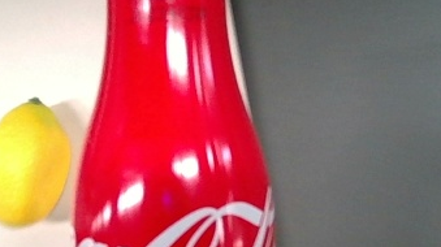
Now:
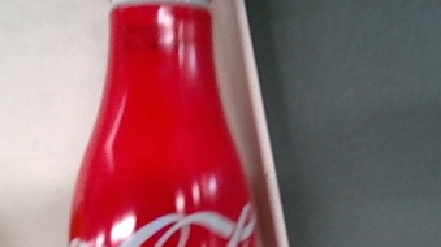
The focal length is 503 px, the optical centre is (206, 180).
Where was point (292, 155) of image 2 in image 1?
[252, 89]
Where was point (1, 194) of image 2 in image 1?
hidden
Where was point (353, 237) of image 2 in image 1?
[282, 131]
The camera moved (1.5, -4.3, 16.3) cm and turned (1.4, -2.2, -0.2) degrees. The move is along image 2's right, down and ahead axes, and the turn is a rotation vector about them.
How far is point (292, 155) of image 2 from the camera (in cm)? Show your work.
In image 1: (252, 89)
Lens distortion: small
With the camera's turn undone = (252, 89) rotated by (-1.4, 2.2, 0.2) degrees = (272, 101)
Shift in y = 101 − 155 = -54 px
Pixels from centre = 101 − 180 = -79 px
Depth = (focal length × move down − pixels from centre × move ahead) / shift = (503 × (-4.3) − (-79) × 16.3) / (-54) = (-2162.9 − (-1287.7)) / (-54) = -875.2 / (-54) = 16.2 cm
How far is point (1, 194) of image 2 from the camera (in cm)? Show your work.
In image 1: hidden, so can't triangulate
Depth by eye ≈ 18.1 cm
